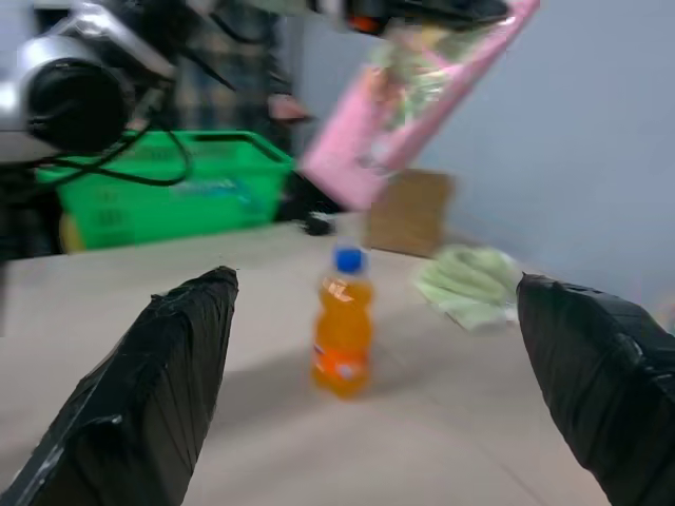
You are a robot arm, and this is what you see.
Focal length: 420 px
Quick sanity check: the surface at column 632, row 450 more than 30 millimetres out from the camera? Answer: Yes
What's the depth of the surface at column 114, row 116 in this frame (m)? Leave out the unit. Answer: 0.257
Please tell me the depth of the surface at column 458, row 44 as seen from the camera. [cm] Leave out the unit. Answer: 25.8
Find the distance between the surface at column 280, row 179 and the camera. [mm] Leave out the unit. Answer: 789
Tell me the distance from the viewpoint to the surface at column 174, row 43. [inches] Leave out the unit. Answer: 11.1
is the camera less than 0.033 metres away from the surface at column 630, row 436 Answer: No
